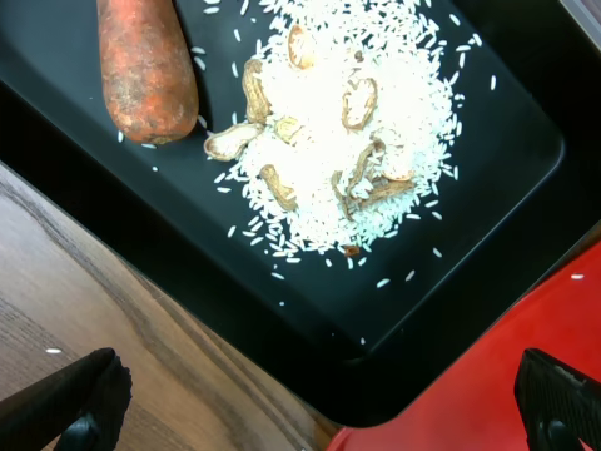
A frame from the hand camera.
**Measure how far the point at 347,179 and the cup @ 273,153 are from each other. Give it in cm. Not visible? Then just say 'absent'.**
absent

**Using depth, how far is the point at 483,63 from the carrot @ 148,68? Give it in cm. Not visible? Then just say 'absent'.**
Around 14.7 cm

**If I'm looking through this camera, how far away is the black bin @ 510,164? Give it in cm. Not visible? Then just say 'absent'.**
Around 19.6 cm

